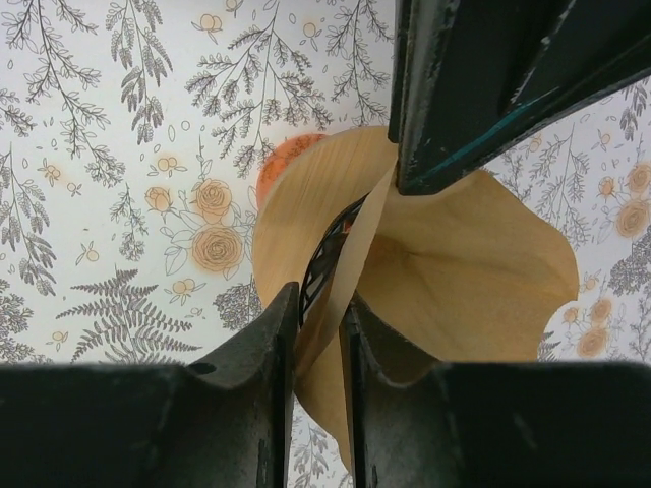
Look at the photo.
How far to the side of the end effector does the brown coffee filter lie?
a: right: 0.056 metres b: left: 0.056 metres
a: right: 0.056 metres
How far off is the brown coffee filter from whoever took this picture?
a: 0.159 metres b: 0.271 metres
a: 0.159 metres
